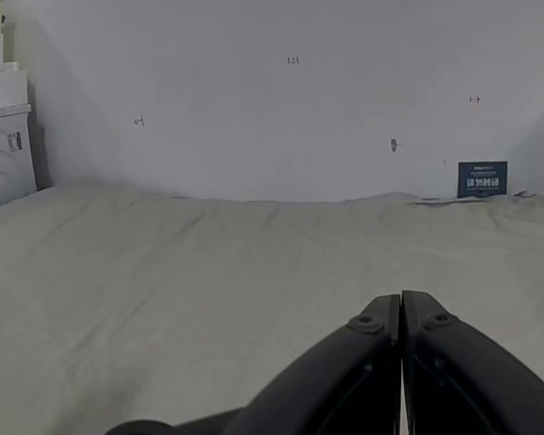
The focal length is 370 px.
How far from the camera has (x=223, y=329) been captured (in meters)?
0.632

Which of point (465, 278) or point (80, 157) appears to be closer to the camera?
point (465, 278)

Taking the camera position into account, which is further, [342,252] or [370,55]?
[370,55]

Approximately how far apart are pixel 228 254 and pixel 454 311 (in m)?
0.524

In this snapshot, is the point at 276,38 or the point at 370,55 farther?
the point at 276,38

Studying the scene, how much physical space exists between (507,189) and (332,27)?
0.823 metres

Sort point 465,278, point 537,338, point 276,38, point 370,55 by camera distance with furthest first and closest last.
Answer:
point 276,38
point 370,55
point 465,278
point 537,338

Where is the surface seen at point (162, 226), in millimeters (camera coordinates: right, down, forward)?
(-321, 35, 1086)

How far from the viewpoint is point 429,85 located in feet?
3.453

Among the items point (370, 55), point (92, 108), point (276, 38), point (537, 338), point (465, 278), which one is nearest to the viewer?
point (537, 338)

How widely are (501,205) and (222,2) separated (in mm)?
1154

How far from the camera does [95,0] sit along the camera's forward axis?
4.343 ft

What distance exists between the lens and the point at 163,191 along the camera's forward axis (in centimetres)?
148.5

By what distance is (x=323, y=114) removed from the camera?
119.1 cm

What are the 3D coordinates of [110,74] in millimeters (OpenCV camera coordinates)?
(-695, -521, 1402)

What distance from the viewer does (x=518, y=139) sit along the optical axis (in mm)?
1017

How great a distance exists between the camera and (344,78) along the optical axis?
1.129 meters

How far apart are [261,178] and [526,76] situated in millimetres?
987

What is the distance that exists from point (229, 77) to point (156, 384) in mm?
1019

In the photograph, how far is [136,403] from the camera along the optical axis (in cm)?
48.5

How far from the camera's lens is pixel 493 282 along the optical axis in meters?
0.611

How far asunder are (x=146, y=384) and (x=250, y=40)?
1.064 meters

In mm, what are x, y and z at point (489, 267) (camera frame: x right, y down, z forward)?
(424, 118, 659)
